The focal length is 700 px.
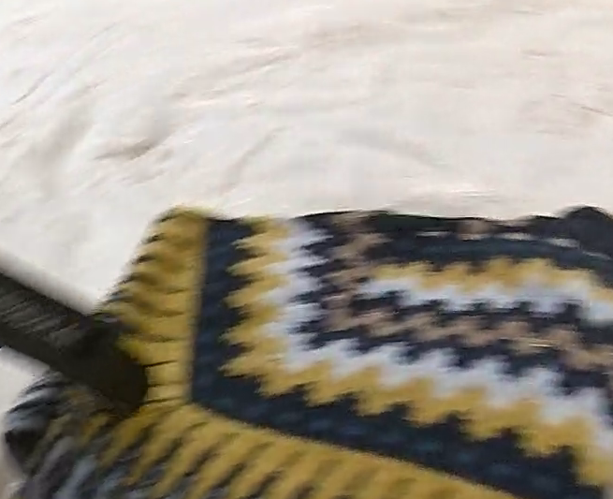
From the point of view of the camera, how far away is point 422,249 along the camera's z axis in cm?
29.0

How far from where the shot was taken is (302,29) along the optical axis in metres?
0.54

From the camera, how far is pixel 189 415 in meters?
0.24

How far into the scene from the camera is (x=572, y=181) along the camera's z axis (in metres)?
0.36

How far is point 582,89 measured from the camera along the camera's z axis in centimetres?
44.0

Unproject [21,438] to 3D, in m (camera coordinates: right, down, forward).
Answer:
(-0.108, 0.070, 0.241)

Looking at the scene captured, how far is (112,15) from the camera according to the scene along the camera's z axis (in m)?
0.62

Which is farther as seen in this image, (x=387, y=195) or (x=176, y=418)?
(x=387, y=195)

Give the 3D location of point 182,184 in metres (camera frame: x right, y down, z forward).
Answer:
(-0.070, -0.038, 0.395)

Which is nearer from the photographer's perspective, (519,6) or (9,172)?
(9,172)

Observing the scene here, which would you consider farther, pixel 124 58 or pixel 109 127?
pixel 124 58

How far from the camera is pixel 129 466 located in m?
0.23

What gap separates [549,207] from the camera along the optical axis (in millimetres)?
347

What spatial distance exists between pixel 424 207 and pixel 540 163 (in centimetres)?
8.1

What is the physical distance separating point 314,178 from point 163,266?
12.1 centimetres

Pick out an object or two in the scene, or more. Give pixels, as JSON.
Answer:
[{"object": "sweater", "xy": [404, 376]}]

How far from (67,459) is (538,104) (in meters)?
0.35

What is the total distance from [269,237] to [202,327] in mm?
57
